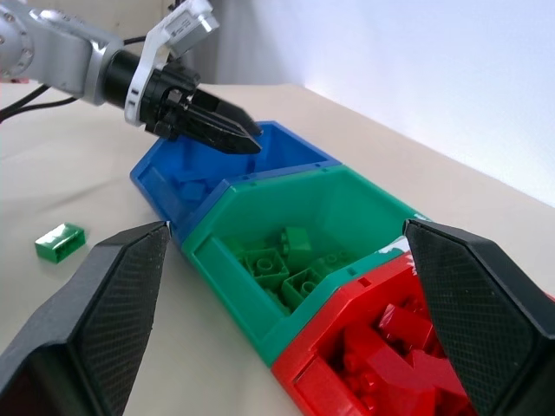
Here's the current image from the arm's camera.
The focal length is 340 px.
<question>Estimate depth: the spot at pixel (63,196). Don't use digits.</question>
<answer>Three hundred fifty millimetres</answer>
<question>What's the distance to the spot at pixel (128,347) from the camera position? Don't use digits.</question>
<answer>Seventy-two millimetres</answer>
<question>The spot at pixel (159,115) or the spot at pixel (295,334): which one is nearer the camera?</question>
<answer>The spot at pixel (295,334)</answer>
<question>At what distance from the camera does the spot at pixel (181,230) appear? Don't use digits.</question>
<answer>Two hundred seventy-seven millimetres</answer>
<question>depth of the spot at pixel (96,267)
Don't use digits.</question>
<answer>Sixty-seven millimetres</answer>
<question>Depth estimate for the spot at pixel (90,43), please. Don't use digits.</question>
<answer>Two hundred sixty-eight millimetres</answer>
